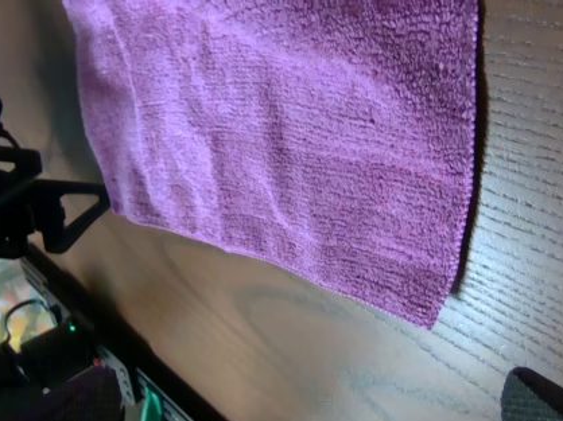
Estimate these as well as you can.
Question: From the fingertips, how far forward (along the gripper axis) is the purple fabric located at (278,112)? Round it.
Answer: about 15 cm

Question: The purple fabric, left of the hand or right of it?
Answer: left

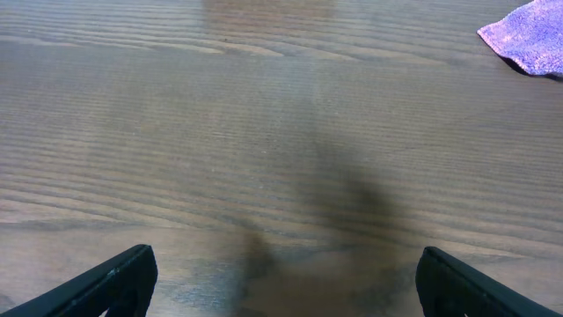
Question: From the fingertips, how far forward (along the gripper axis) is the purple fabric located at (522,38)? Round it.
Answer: about 23 cm

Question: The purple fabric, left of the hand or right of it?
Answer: right

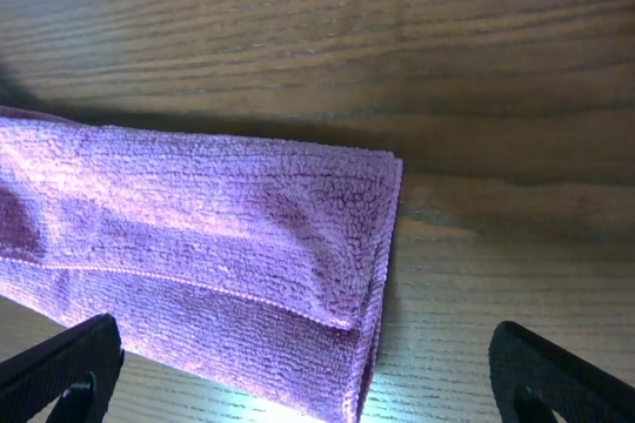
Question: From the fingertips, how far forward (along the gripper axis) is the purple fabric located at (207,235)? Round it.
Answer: about 8 cm

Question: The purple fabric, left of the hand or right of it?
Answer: left

